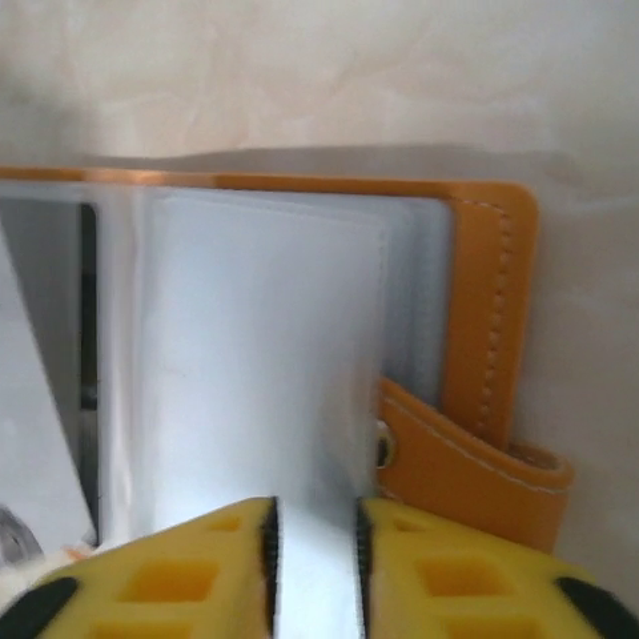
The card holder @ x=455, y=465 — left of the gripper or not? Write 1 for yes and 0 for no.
0
